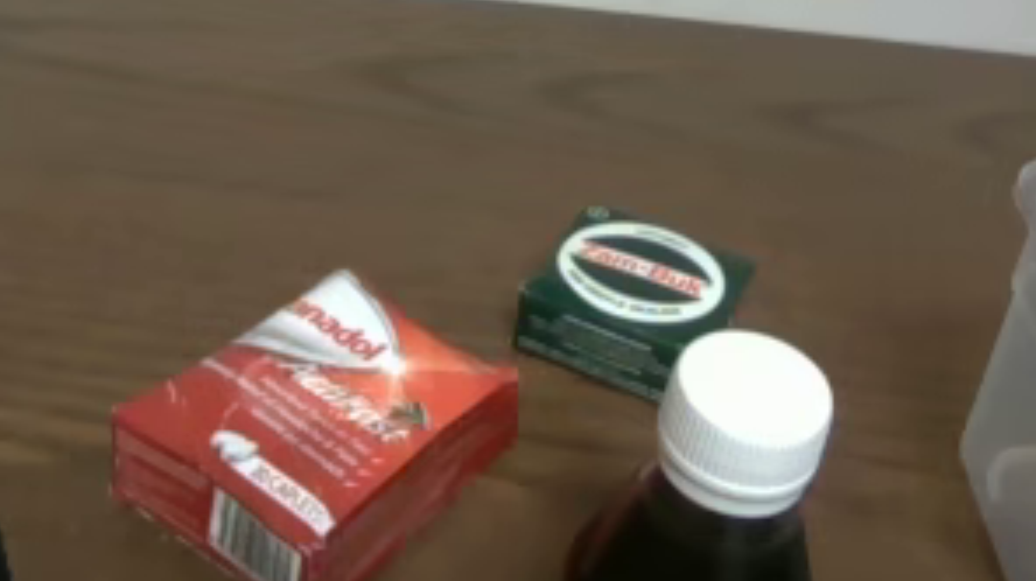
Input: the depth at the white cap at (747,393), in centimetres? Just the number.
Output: 20.6
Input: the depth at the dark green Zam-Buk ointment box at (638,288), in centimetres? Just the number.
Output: 37.1
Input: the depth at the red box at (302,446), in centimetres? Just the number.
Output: 28.2
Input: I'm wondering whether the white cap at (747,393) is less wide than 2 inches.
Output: yes
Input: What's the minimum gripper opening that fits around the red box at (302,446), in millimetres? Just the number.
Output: 82
